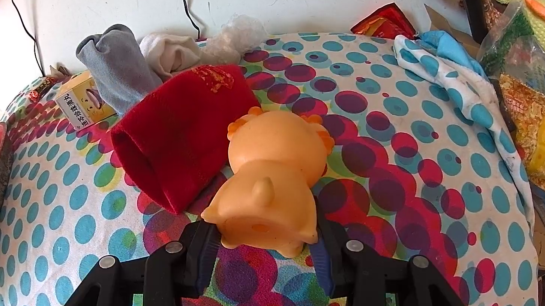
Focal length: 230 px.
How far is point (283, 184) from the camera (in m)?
0.088
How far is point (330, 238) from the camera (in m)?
0.081
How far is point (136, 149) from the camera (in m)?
0.113
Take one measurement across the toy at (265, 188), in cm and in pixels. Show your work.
Real span ≈ 6.6 cm
Edges: (256, 247), (279, 111)
Apparent span = √((279 − 256)² + (247 − 111)²) = 138 px
